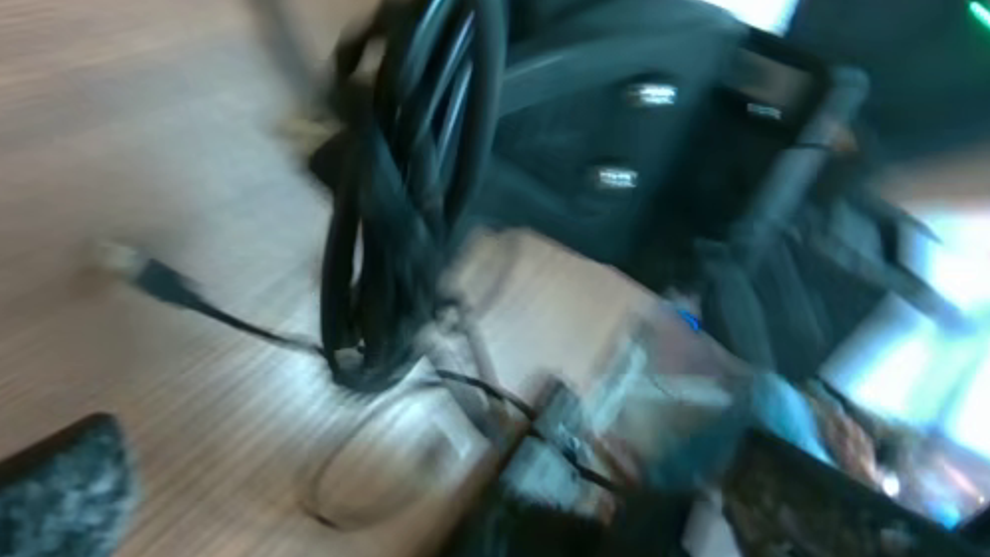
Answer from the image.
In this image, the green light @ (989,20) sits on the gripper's right.
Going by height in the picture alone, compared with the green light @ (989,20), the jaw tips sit lower.
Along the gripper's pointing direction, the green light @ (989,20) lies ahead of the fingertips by 10.9cm.
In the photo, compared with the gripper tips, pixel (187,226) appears higher.
